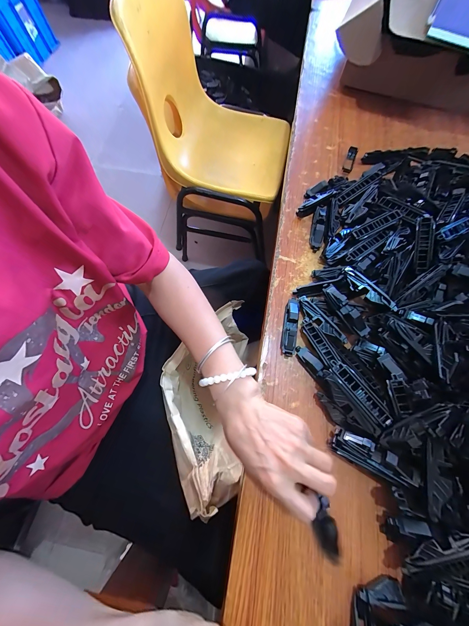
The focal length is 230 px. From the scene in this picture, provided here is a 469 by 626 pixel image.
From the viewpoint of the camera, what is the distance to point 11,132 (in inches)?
5.80

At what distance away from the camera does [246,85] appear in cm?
103.8

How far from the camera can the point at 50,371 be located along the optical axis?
0.716 feet

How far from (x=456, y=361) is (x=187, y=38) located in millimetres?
884

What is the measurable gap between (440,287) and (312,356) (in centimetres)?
18.7

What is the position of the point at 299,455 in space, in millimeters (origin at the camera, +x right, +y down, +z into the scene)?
(59, 131, 212)

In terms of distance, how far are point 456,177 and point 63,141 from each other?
21.63 inches

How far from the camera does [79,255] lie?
0.208m

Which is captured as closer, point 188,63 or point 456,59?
point 456,59

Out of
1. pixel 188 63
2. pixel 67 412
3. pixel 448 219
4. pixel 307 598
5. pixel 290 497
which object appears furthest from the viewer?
pixel 188 63

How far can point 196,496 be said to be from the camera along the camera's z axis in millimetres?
334

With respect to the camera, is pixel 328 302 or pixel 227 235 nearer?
pixel 328 302

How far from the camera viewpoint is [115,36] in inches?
61.42

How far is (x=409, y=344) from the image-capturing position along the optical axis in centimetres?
26.6

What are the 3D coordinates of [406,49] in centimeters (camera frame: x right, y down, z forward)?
(29.2, -44.6, 39.3)

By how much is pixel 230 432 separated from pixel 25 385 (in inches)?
7.38

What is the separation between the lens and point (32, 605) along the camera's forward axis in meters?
0.207

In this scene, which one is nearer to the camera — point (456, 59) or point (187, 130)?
point (456, 59)

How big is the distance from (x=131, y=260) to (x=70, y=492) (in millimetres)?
383

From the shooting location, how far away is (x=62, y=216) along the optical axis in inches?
7.20

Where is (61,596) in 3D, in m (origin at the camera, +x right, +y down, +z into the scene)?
(-0.160, 0.262, 0.214)

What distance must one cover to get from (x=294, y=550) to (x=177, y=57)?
3.212ft

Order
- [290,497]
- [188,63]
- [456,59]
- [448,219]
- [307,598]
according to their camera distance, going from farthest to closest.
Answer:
[188,63] > [456,59] > [448,219] > [307,598] > [290,497]
